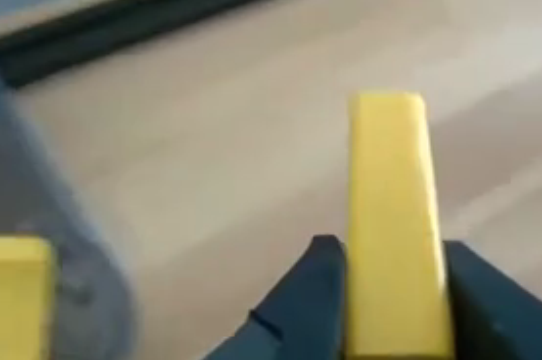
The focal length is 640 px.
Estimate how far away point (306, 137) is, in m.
0.325
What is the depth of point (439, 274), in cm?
9.0
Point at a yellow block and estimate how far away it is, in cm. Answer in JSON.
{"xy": [400, 339], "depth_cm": 8.1}
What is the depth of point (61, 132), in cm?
29.0
